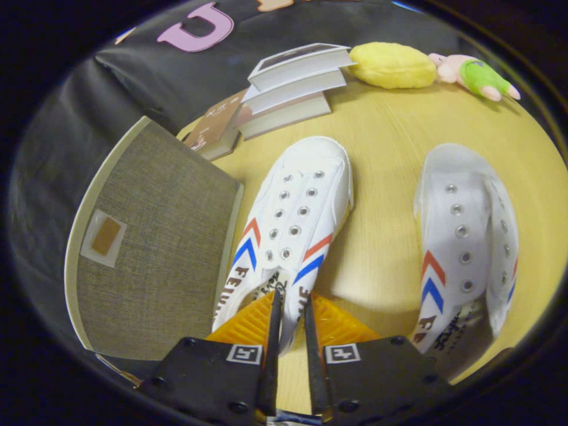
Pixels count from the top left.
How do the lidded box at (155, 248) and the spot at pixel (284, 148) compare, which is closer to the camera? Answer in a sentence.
Between the lidded box at (155, 248) and the spot at pixel (284, 148), the one more in the foreground is the lidded box at (155, 248).
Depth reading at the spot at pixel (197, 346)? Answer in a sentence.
The spot at pixel (197, 346) has a depth from the camera of 57 millimeters.
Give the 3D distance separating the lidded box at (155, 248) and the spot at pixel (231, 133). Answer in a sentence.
The straight-line distance between the lidded box at (155, 248) and the spot at pixel (231, 133) is 299 millimeters.
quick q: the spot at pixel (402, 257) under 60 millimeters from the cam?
No.
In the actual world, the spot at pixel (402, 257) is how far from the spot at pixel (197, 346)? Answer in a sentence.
Measured in 3D, the distance from the spot at pixel (402, 257) to the spot at pixel (197, 346) is 164 millimeters.
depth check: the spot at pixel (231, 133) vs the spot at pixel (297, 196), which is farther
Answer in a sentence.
Of the pair the spot at pixel (231, 133) and the spot at pixel (297, 196), the one farther out is the spot at pixel (231, 133).
